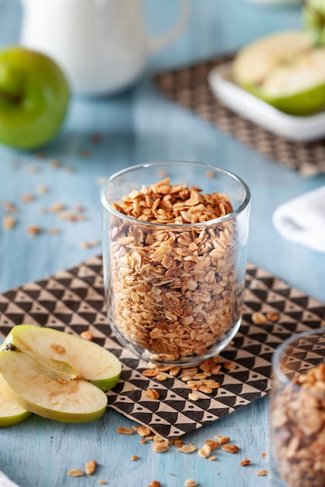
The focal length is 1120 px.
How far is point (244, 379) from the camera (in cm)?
60.1
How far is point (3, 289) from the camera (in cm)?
69.2
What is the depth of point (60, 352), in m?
0.598
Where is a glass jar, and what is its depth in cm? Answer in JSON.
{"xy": [174, 259], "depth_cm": 57.8}
